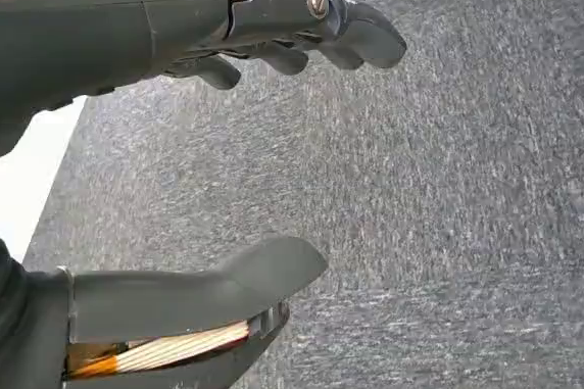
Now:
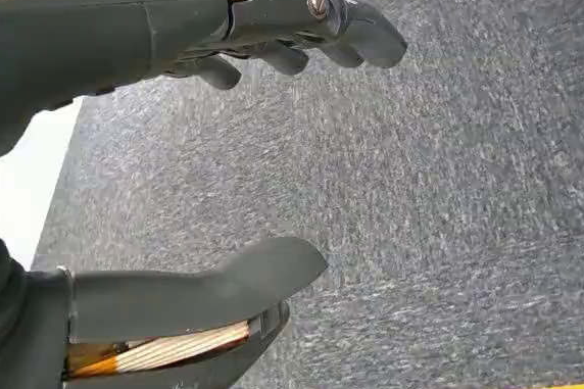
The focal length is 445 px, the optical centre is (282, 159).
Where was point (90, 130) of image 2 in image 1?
[100, 105]
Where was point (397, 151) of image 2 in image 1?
[407, 160]
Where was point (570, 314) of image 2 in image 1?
[568, 345]
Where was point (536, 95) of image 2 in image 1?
[555, 118]
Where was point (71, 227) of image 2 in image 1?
[75, 202]
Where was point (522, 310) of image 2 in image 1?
[519, 336]
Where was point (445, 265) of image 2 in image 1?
[445, 282]
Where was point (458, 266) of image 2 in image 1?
[459, 284]
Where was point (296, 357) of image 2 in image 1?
[287, 357]
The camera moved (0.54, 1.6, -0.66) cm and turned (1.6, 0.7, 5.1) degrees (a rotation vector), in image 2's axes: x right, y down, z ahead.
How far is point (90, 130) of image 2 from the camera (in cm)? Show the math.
In image 1: (100, 105)
Lens distortion: small
Without the rotation = (100, 105) rotated by (-1.6, -0.7, -5.1) degrees = (91, 134)
Parallax in y = 134 − 130 = 4 px, too small to triangulate
Estimated depth ≈ 146.8 cm
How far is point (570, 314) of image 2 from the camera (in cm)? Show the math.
In image 1: (568, 345)
Lens distortion: small
Without the rotation = (568, 345) rotated by (-1.6, -0.7, -5.1) degrees = (580, 332)
Parallax in y = 332 − 314 = 18 px
Pixels from centre = 332 − 159 = 173 px
Depth = (focal length × move down − pixels from centre × move ahead) ÷ parallax = (445 × 1.6 − 173 × (-0.66)) ÷ 18 = (712 − (-114.18)) ÷ 18 = 826.18 ÷ 18 = 45.9 cm
